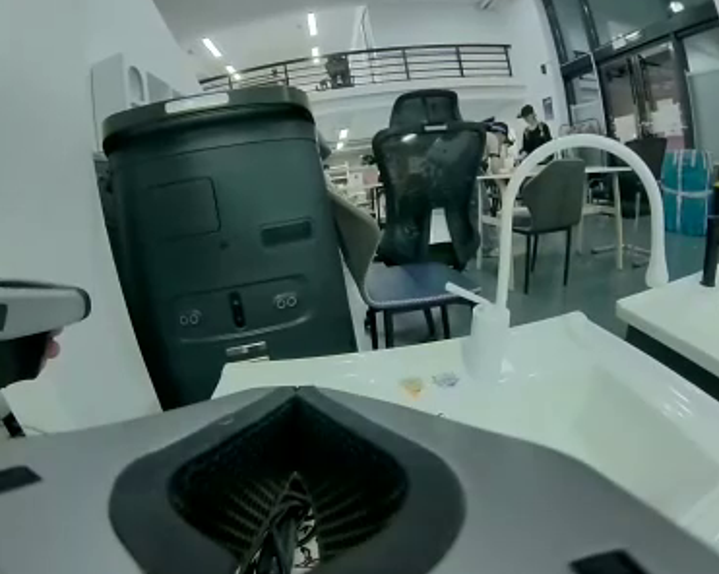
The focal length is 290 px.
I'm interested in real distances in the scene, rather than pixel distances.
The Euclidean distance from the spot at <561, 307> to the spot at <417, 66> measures 5.31 m.
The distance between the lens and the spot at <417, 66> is 4.72 m.
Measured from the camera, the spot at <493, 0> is 4.08 m away.
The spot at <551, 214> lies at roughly 1.55 m from the camera.
